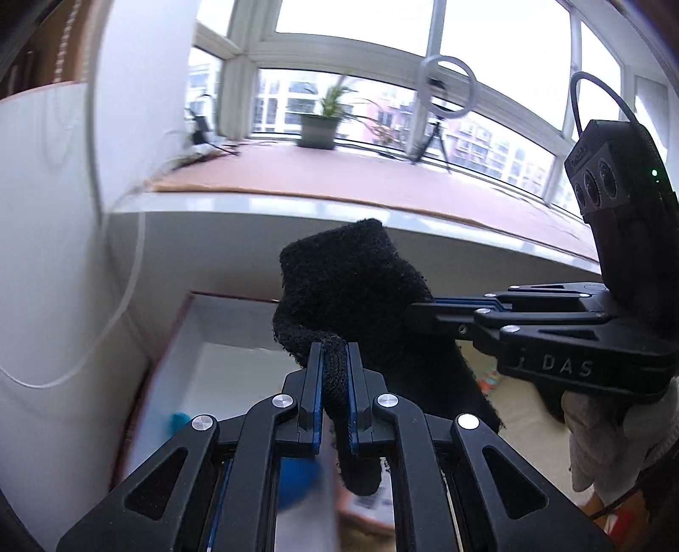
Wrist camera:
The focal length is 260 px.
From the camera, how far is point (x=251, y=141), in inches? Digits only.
30.5
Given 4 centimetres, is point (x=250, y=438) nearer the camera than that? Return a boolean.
false
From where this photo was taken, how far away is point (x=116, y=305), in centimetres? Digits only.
31.2
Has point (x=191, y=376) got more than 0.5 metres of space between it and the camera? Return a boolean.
false
